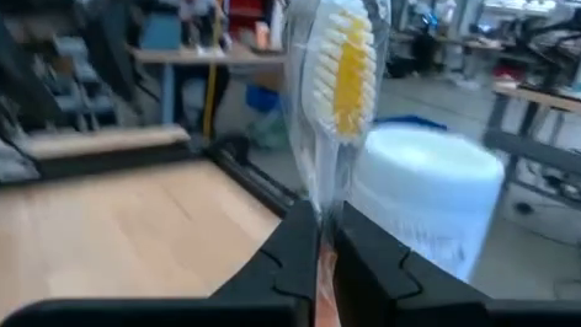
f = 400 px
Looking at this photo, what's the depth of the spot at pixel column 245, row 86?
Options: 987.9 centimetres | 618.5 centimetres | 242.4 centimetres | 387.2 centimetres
387.2 centimetres
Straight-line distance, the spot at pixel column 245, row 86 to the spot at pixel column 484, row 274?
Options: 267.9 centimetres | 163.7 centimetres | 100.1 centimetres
267.9 centimetres
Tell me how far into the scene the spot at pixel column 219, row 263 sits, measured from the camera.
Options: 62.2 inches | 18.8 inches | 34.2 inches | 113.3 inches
18.8 inches
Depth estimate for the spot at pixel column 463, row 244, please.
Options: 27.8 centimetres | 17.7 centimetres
27.8 centimetres
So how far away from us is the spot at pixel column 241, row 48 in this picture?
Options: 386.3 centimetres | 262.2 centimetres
262.2 centimetres
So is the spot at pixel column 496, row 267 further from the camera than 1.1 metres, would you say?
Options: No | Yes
Yes
